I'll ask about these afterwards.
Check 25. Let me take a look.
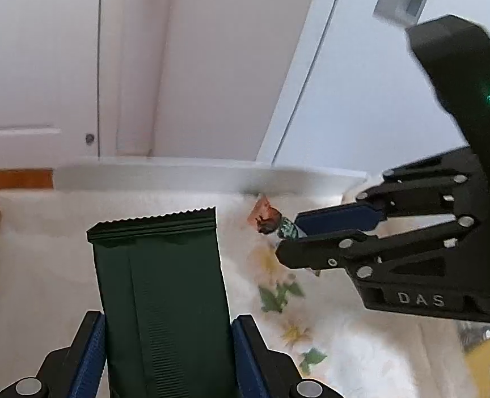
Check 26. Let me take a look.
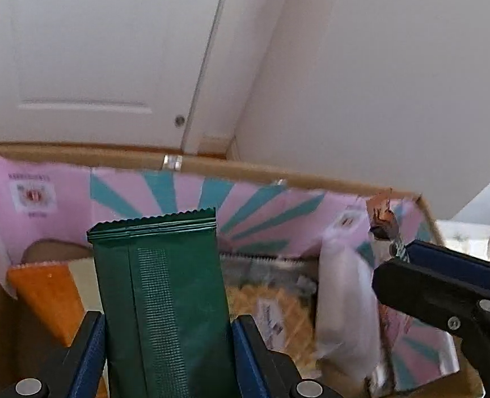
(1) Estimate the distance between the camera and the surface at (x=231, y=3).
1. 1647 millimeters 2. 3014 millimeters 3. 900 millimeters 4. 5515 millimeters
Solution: 3
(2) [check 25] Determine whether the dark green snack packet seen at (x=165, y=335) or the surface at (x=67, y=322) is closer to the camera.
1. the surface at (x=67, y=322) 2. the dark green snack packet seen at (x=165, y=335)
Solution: 2
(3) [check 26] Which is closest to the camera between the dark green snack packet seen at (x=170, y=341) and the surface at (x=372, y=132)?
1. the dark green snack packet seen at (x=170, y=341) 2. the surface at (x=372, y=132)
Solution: 1
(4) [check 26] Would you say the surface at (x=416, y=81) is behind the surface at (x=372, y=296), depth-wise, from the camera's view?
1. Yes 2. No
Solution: 1
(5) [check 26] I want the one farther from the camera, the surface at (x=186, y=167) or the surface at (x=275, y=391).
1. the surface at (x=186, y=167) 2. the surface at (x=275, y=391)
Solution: 1
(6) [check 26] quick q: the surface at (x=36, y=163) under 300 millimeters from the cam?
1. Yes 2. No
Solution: 1
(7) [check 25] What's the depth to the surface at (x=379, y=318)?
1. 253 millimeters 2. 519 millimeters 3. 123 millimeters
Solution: 1
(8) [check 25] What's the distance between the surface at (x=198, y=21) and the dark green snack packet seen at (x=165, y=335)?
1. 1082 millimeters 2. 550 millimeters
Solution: 2
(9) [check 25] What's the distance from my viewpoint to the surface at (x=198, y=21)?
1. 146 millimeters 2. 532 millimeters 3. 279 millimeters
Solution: 2
